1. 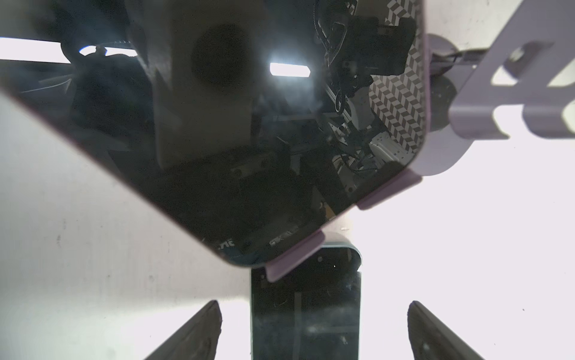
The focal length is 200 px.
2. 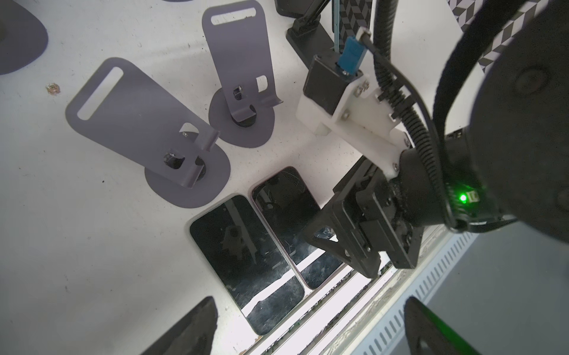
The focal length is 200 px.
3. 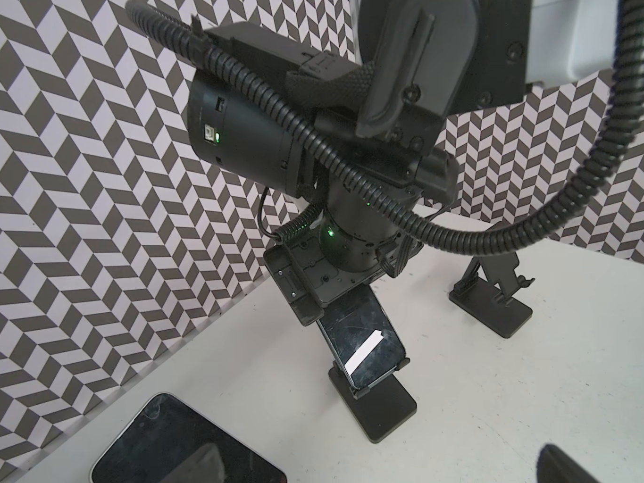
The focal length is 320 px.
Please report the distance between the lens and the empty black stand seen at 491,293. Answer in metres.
~0.474 metres
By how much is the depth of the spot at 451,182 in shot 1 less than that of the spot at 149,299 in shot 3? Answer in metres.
0.361 metres
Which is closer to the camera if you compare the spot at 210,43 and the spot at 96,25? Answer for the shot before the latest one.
The spot at 210,43
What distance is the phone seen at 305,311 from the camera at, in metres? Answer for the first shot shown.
~0.139 metres
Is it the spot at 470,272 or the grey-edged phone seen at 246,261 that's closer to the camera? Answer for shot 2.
The grey-edged phone seen at 246,261
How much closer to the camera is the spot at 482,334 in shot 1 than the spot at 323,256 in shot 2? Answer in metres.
0.114 metres
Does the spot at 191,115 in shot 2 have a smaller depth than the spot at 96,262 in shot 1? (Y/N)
N
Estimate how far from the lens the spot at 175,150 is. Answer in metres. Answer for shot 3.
~0.486 metres
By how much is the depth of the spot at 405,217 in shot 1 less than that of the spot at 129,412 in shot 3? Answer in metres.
0.302 metres
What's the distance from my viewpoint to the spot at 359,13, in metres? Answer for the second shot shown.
~0.265 metres
